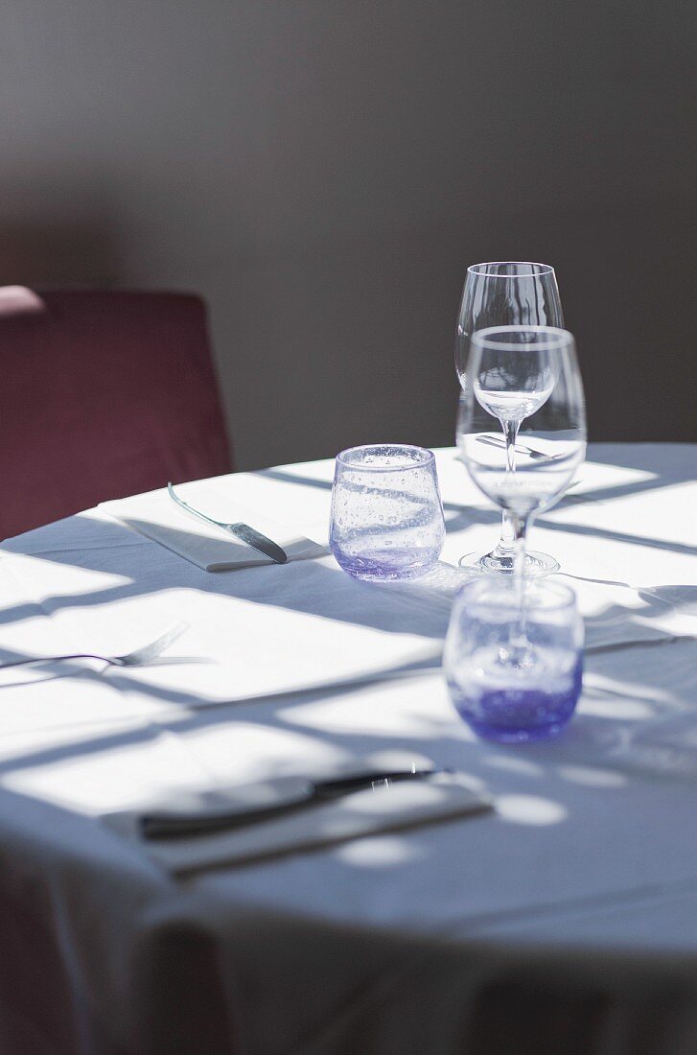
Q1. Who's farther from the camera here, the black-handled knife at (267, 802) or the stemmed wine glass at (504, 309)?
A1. stemmed wine glass

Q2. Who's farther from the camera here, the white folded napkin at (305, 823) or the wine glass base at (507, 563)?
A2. wine glass base

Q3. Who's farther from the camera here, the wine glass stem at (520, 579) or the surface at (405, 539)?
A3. surface at (405, 539)

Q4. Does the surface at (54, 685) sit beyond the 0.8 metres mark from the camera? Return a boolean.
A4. True

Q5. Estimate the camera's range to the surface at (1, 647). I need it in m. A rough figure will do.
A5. 1.13

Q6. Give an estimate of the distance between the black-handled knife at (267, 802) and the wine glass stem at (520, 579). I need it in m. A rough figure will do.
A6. 0.20

